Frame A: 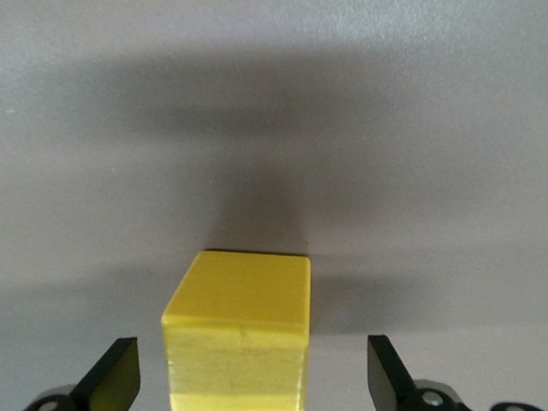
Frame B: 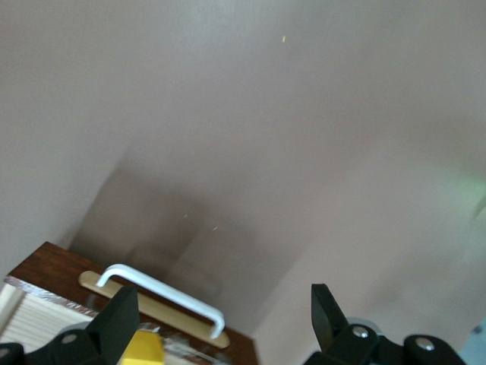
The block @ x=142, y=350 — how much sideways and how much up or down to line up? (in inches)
4.6 to the left, 6.8 down
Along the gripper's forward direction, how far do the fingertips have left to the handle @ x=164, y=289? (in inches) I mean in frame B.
7.3
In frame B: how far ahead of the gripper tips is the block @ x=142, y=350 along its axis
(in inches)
7.4
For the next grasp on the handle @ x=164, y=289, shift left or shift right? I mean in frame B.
left
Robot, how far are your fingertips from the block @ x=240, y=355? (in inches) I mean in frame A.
1.2
